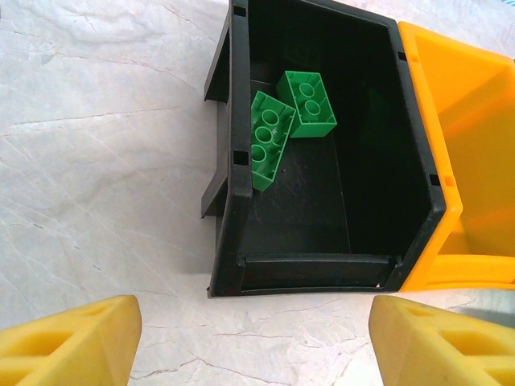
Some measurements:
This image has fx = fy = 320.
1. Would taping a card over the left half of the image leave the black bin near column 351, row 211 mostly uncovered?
yes
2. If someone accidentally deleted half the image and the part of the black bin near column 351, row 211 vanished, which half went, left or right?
right
